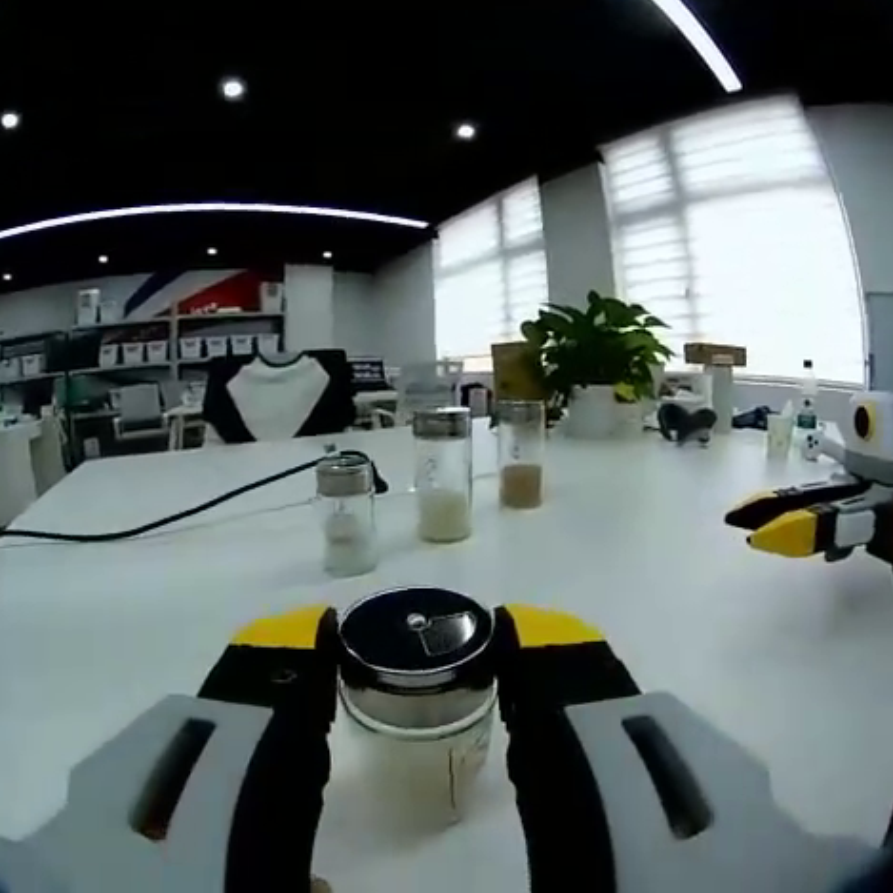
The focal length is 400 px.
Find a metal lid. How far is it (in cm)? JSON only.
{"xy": [438, 421], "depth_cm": 34.9}
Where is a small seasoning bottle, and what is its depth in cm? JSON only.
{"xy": [341, 475], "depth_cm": 29.5}
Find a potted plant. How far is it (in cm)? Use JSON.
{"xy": [600, 355], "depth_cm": 87.3}
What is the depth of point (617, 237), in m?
2.301
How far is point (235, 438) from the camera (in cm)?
107.8
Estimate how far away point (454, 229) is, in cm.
391.5
